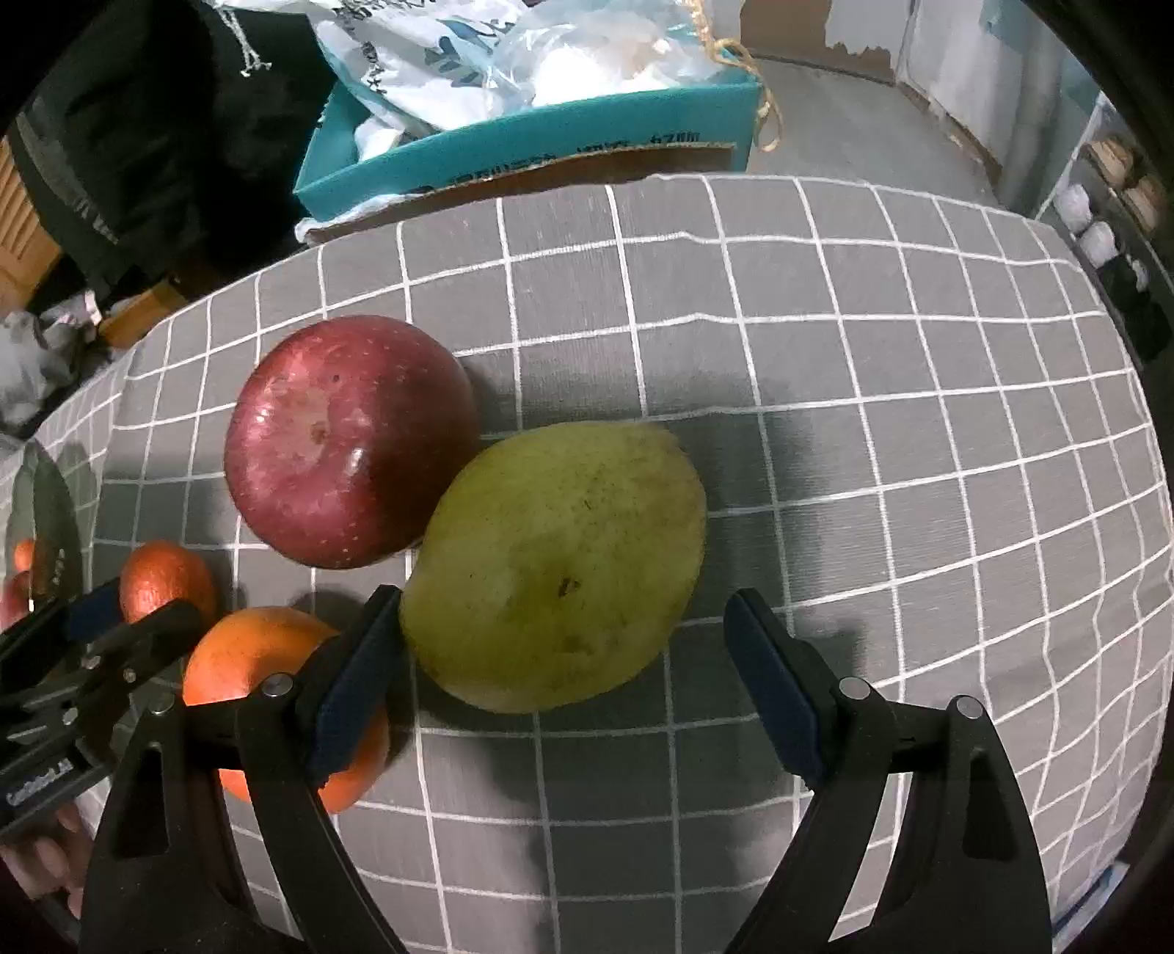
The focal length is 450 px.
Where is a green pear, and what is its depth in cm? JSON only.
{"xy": [552, 581], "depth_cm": 7.6}
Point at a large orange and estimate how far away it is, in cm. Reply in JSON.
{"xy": [246, 647], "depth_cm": 8.9}
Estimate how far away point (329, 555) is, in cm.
9.9
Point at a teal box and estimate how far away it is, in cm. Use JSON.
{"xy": [719, 111], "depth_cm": 22.6}
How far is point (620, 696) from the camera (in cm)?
12.3
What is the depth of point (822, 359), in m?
0.14
